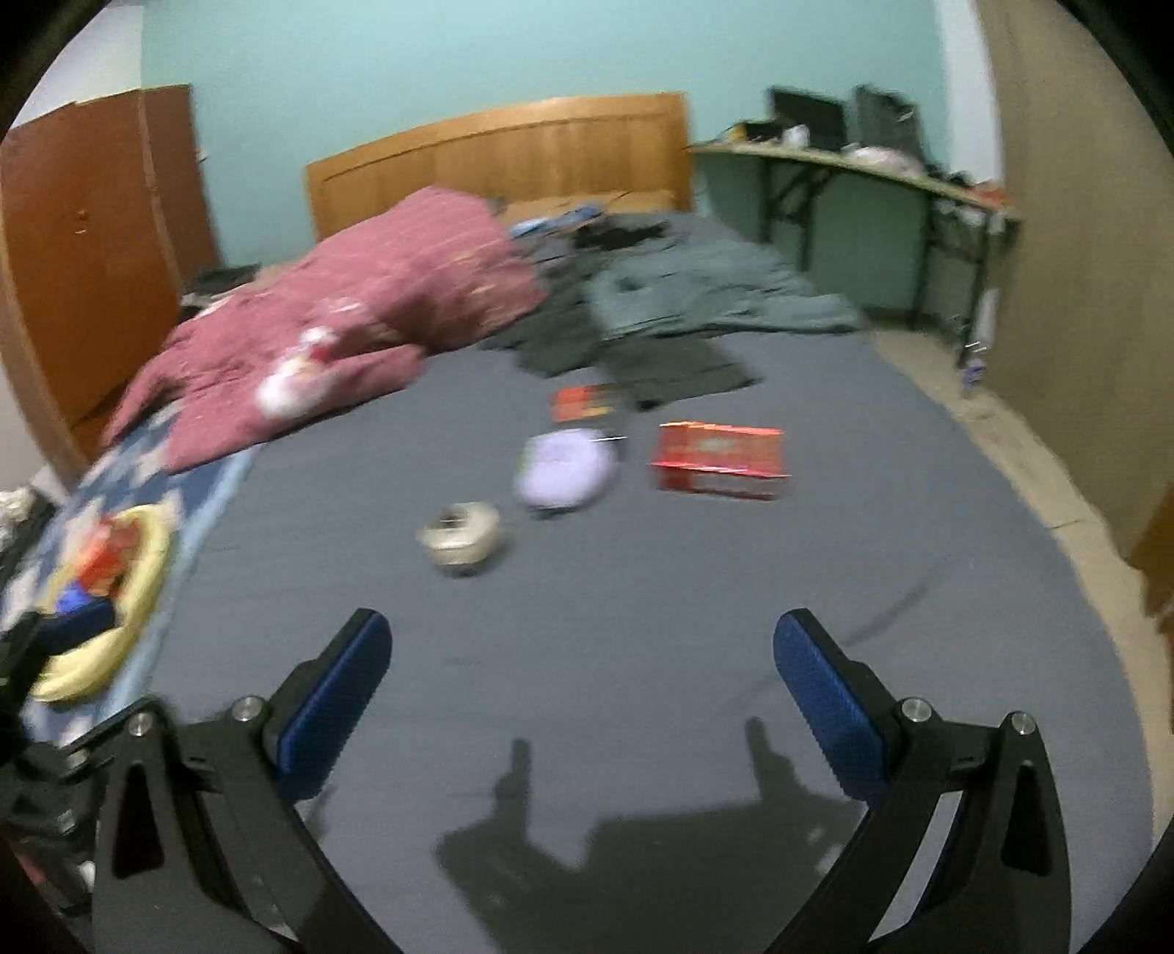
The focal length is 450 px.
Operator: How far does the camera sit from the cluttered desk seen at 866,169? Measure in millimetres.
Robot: about 812 millimetres
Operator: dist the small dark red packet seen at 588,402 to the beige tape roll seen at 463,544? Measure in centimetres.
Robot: about 17.0 centimetres
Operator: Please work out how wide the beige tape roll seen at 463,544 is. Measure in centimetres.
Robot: about 5.4 centimetres
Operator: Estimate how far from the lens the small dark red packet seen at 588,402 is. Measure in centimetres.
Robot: about 37.8 centimetres
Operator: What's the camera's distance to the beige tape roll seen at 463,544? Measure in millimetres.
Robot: about 269 millimetres
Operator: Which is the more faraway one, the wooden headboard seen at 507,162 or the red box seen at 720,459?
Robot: the wooden headboard
